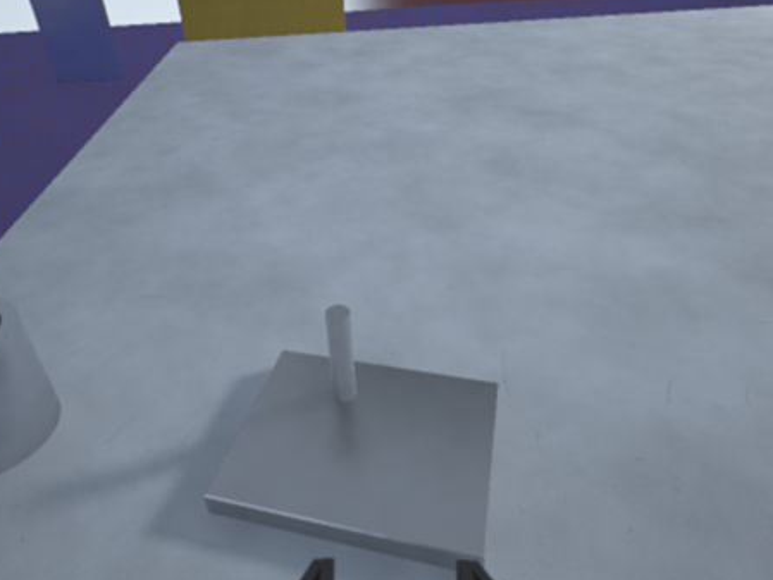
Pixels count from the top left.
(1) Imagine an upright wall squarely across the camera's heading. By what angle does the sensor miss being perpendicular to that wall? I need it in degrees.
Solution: 53 degrees
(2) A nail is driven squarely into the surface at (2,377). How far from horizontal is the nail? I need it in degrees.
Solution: 0 degrees
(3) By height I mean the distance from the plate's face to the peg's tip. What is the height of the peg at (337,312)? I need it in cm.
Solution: 3.7 cm
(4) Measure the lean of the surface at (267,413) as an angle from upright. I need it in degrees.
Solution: 90 degrees
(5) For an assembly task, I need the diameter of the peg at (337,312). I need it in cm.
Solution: 0.8 cm
